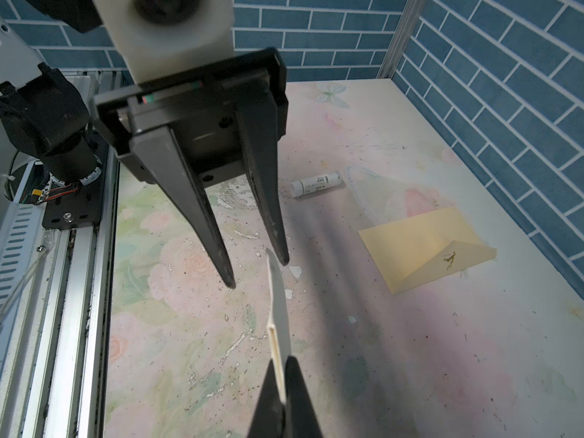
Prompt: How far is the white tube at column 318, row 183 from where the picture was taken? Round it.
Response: 45 centimeters

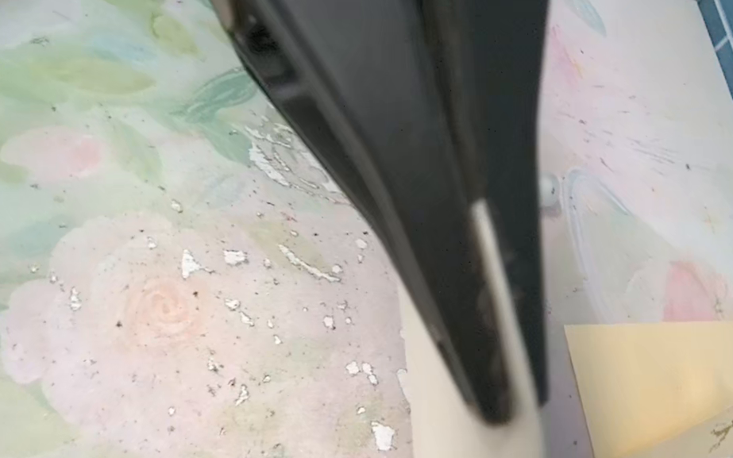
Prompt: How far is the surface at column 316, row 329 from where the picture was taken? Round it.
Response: 33 centimeters

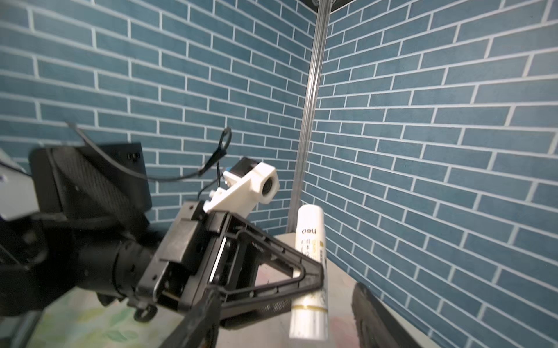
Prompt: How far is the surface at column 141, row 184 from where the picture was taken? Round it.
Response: 17 centimeters

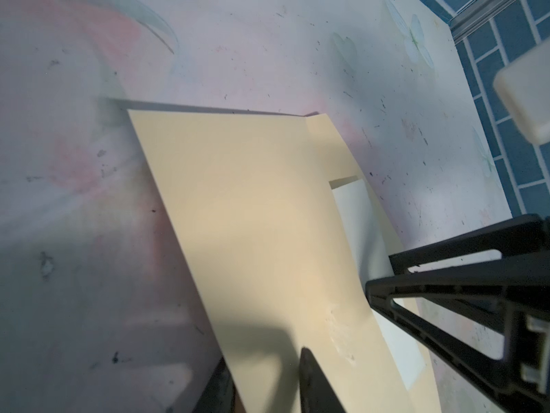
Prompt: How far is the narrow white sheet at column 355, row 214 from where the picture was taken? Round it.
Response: 16 centimeters

